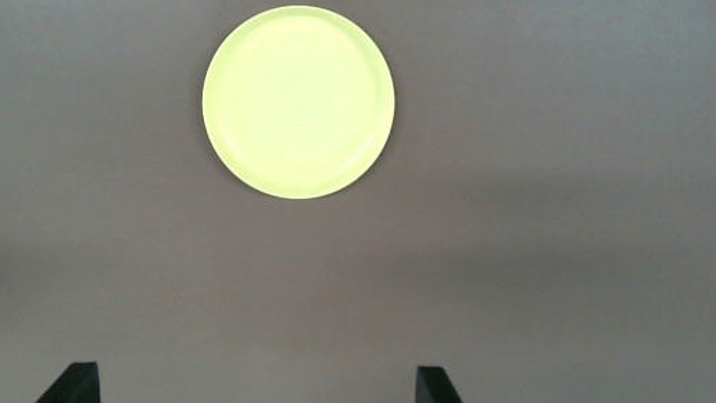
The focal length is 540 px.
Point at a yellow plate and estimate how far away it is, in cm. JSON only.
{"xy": [297, 88], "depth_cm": 52.7}
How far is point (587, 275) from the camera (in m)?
0.569
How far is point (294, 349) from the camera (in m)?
0.593
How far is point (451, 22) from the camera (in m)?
0.518
